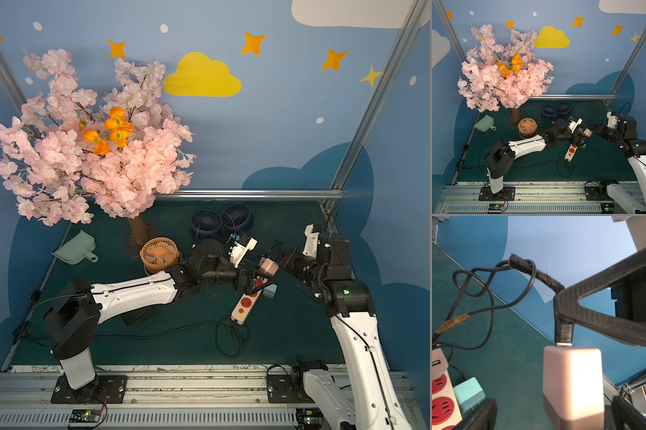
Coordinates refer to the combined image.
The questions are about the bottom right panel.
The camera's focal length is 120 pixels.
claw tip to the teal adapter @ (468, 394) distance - 21.4cm
